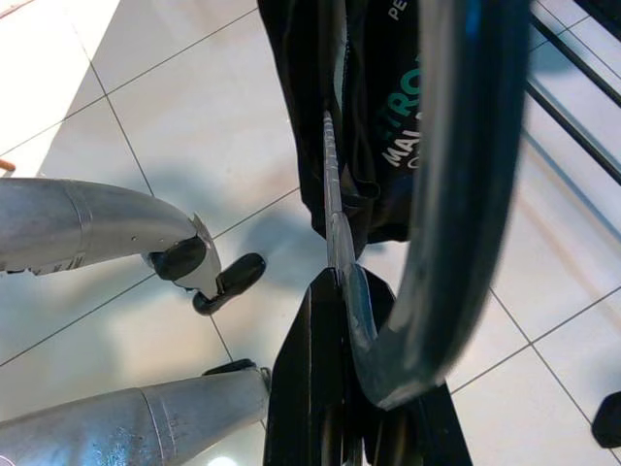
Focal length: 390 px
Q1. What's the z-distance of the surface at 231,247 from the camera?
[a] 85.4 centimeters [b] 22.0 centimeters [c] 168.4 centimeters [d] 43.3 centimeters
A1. a

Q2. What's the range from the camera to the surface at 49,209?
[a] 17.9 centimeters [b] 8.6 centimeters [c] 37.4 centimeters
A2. c

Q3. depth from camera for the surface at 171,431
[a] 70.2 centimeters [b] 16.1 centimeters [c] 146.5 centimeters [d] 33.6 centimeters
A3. d

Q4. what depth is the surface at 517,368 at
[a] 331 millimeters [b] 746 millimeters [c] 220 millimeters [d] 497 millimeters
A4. b

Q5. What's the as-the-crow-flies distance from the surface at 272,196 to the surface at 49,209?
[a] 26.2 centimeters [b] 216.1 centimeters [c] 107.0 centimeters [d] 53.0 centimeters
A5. d

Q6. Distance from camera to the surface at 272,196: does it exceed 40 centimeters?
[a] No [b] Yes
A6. b

